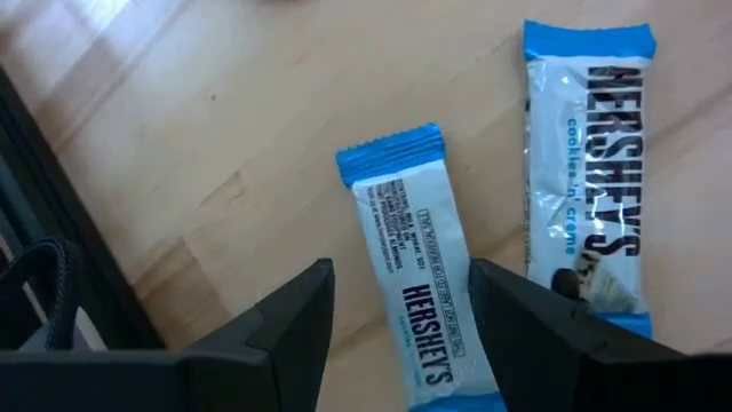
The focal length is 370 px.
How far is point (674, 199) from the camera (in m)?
0.101
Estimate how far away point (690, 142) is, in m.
0.100
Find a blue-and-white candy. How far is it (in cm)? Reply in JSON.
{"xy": [411, 300], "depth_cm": 11.2}
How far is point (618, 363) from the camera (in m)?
0.051
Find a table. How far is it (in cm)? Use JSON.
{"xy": [206, 136], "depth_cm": 13.7}
